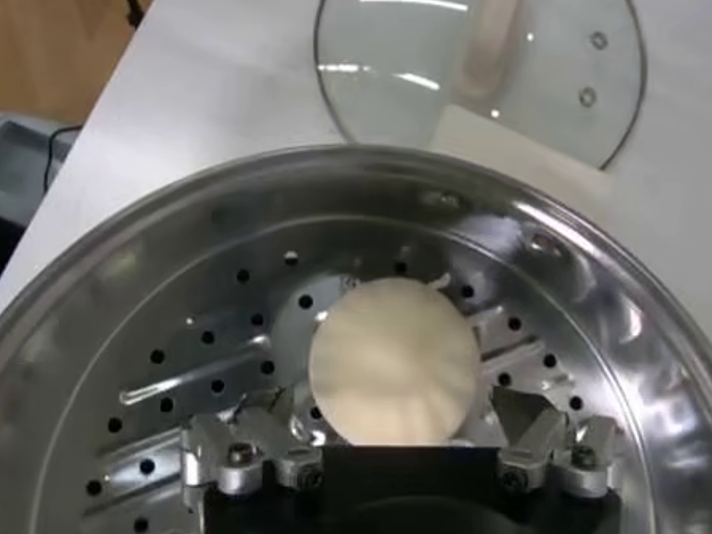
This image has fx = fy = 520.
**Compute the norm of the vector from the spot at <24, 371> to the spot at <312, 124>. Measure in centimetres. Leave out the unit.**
29.3

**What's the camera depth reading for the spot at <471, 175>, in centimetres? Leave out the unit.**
19.9

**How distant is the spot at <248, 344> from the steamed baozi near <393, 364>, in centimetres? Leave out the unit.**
8.1

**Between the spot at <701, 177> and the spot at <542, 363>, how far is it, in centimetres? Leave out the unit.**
29.3

